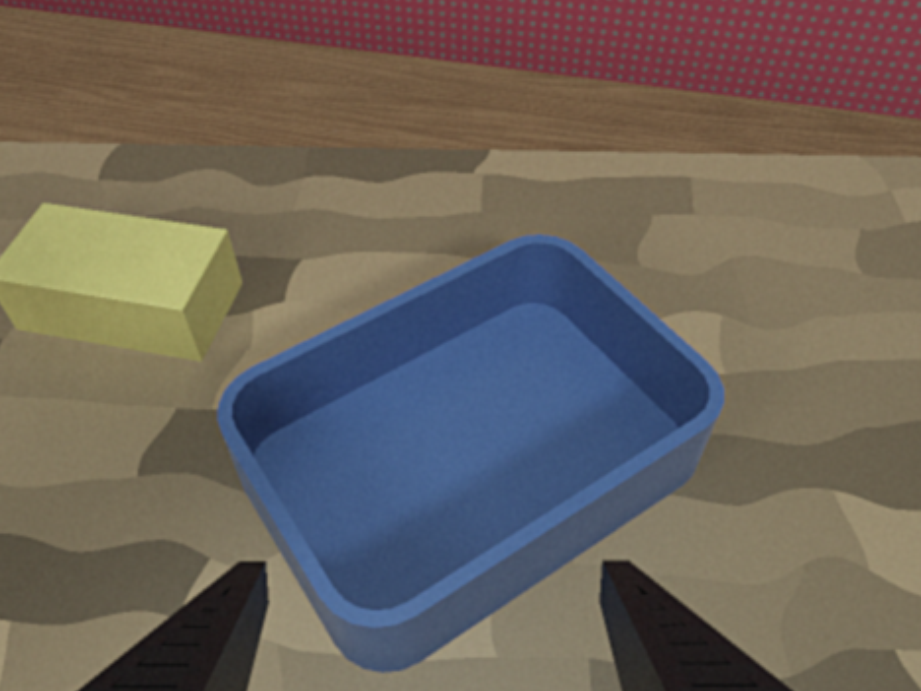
> How far back from the lens is the tray @ (465, 443)?
Options: 16.1 centimetres | 32.0 centimetres
32.0 centimetres
> Would the tool's pointing direction hit within 3.3 centimetres of the tray @ (465, 443)?
Options: Yes | No
No
> Give me the side offset to the block @ (119, 280), measured from the fingertips.
Options: right 12.8 centimetres | left 12.8 centimetres
left 12.8 centimetres
> Which is closer to the gripper's fingertips, the spot at pixel (559, 562) or the spot at pixel (42, 347)?
Options: the spot at pixel (559, 562) | the spot at pixel (42, 347)
the spot at pixel (559, 562)
